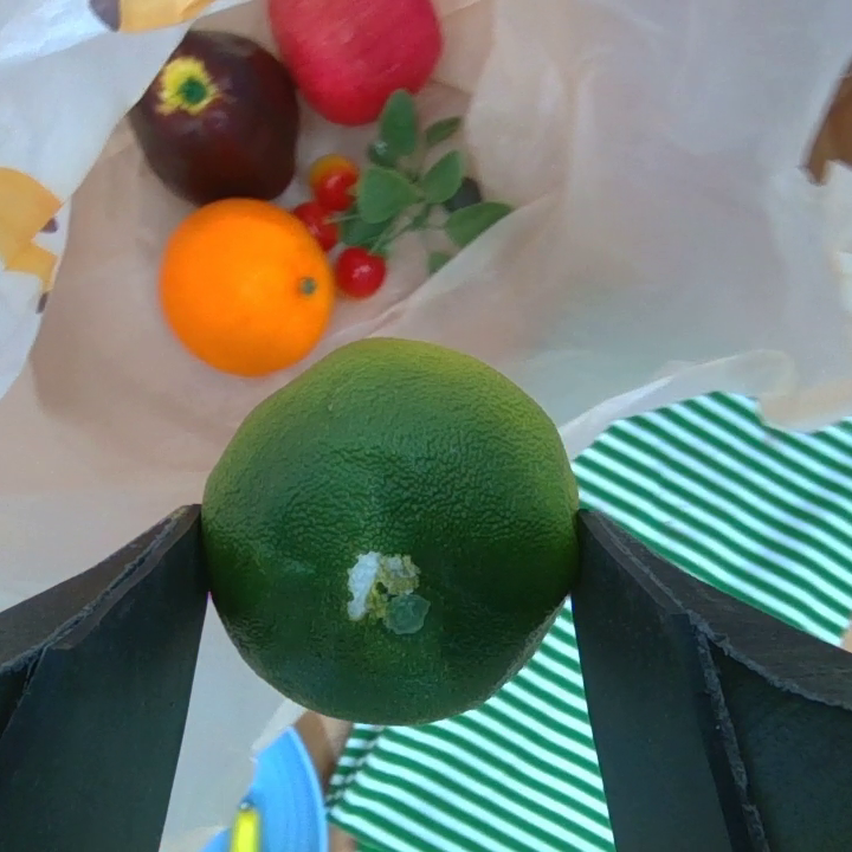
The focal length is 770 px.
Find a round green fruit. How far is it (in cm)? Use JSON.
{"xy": [391, 523], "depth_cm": 12.2}
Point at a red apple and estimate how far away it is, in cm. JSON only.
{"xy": [354, 50], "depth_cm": 31.6}
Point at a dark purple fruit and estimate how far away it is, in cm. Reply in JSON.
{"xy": [221, 114], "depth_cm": 30.4}
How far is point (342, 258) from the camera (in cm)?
36.3
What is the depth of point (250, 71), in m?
0.309
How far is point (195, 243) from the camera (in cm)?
31.0
